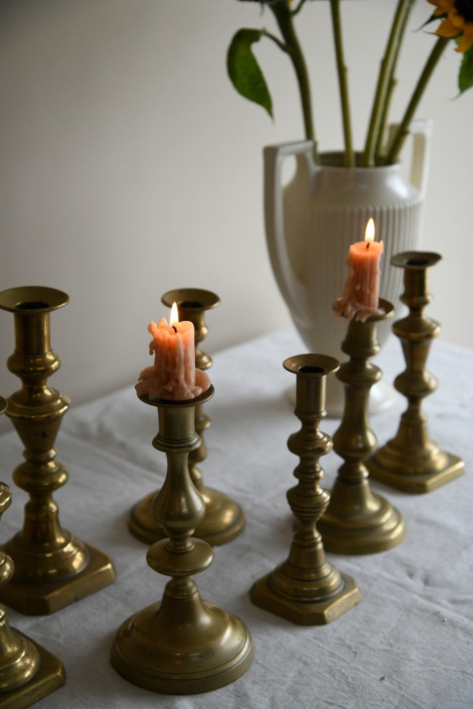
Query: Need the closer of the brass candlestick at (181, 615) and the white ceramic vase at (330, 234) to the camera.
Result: brass candlestick
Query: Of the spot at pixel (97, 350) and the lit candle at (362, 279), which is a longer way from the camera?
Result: spot at pixel (97, 350)
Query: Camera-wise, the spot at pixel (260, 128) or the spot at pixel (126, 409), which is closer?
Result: spot at pixel (126, 409)
